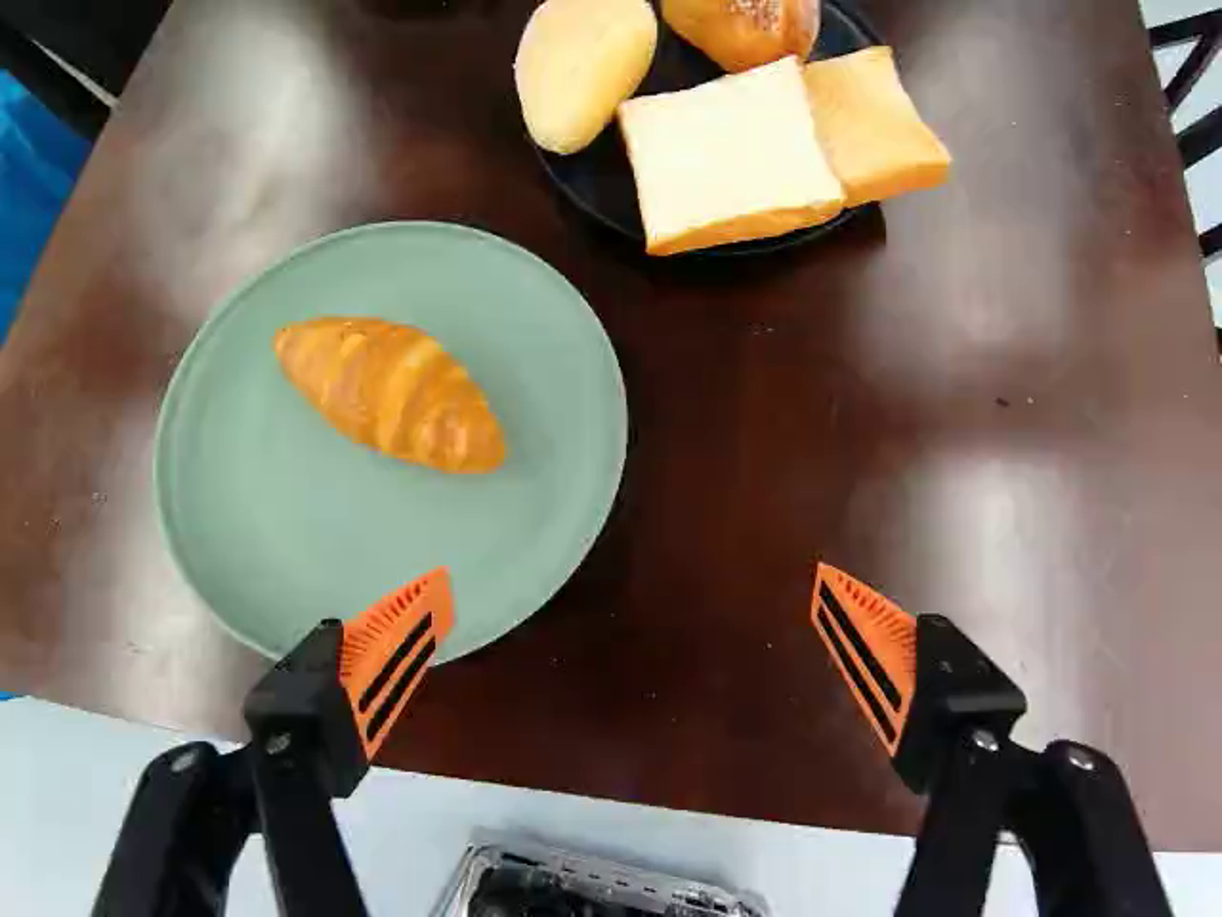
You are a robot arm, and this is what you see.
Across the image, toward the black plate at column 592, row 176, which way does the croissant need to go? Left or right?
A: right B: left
A
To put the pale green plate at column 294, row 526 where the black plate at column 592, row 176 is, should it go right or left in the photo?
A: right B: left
A
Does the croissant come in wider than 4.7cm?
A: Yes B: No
A
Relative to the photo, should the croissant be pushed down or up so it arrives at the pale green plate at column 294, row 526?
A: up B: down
B
